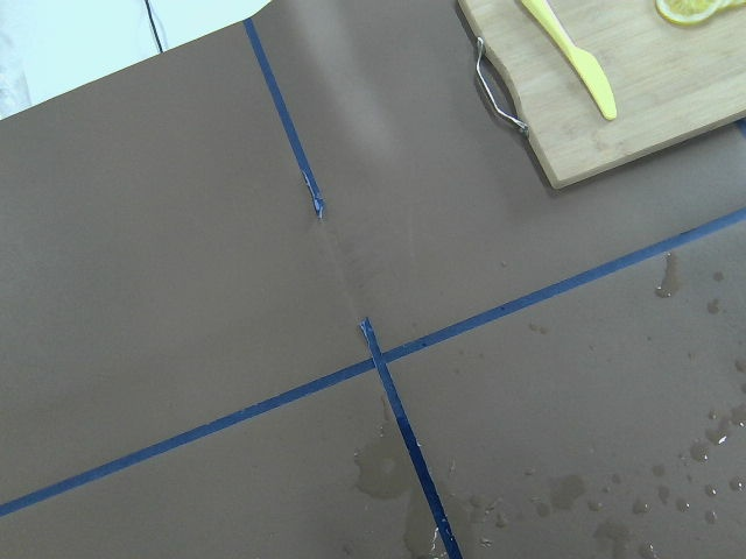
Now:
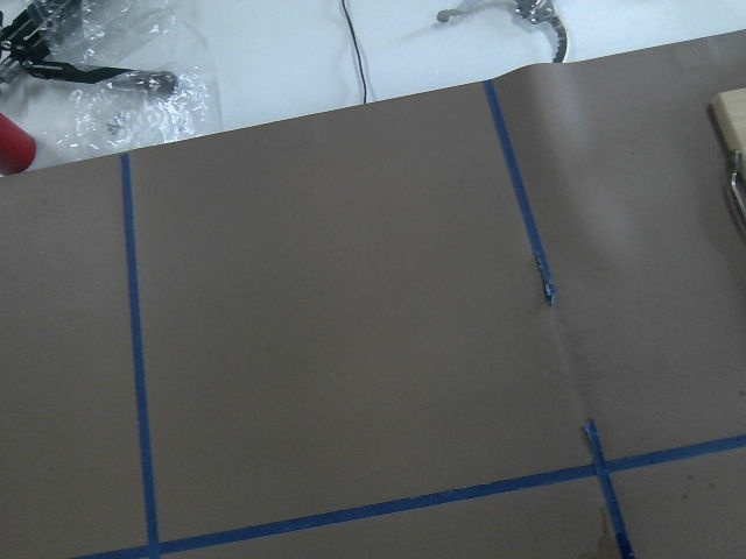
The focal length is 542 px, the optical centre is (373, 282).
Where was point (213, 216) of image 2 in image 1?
[2, 197]
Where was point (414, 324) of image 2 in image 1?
[196, 261]
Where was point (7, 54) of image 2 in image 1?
out of view
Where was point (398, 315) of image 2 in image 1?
[180, 255]
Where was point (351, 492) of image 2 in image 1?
[151, 428]
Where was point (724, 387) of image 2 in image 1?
[487, 263]
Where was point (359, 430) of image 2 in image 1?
[153, 369]
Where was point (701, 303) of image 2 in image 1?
[460, 189]
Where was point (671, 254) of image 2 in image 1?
[429, 148]
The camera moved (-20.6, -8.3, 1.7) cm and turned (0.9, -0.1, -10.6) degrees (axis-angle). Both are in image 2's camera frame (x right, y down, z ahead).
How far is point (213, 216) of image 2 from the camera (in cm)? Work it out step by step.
Match in image 1: (2, 197)
Lens distortion: small
Corrected for the turn = (2, 197) rotated by (-0.9, 0.1, 10.6) degrees = (26, 139)
Shift in x = 26 - 213 = -187 px
Pixels from centre = 26 - 373 = -347 px
Depth = (focal length * move right - pixels from centre * move ahead) / shift = (542 * (-20.6) - (-347) * 1.7) / (-187) = (-11165.2 - (-589.9)) / (-187) = -10575.3 / (-187) = 56.6 cm
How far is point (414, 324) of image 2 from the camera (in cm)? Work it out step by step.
Match in image 1: (196, 261)
Lens distortion: small
Corrected for the turn = (196, 261) rotated by (-0.9, 0.1, 10.6) degrees = (203, 237)
Shift in x = 203 - 414 = -211 px
Pixels from centre = 203 - 373 = -170 px
Depth = (focal length * move right - pixels from centre * move ahead) / shift = (542 * (-20.6) - (-170) * 1.7) / (-211) = (-11165.2 - (-289)) / (-211) = -10876.2 / (-211) = 51.5 cm
